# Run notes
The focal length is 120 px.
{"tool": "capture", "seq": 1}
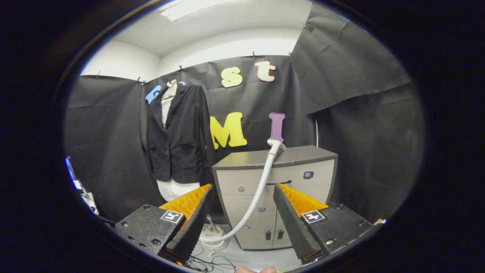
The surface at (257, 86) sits 98.1 cm from the camera.
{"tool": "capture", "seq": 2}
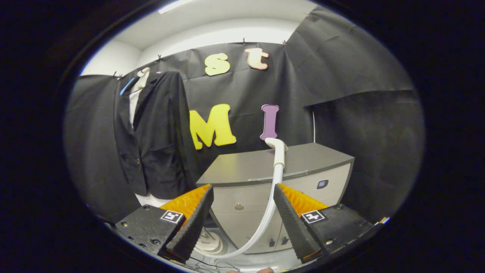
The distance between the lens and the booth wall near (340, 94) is 44.6 cm.
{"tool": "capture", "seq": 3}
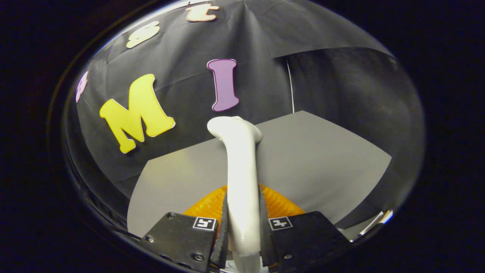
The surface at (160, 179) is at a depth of 19.8 cm.
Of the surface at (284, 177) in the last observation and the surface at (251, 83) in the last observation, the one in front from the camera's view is the surface at (284, 177) in the last observation.
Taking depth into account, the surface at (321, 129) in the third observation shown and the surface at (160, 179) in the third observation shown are 38.3 cm apart.
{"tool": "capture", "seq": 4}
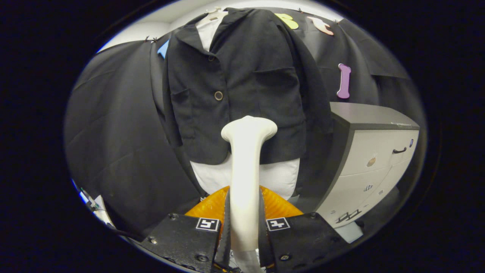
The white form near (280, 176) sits 28.1 cm from the camera.
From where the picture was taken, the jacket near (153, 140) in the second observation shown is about 35.4 cm away.
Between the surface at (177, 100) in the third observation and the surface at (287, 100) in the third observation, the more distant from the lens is the surface at (287, 100) in the third observation.
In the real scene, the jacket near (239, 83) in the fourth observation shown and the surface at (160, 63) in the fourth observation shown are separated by 97.0 cm, point to point.
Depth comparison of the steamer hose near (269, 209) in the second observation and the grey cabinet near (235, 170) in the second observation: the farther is the grey cabinet.
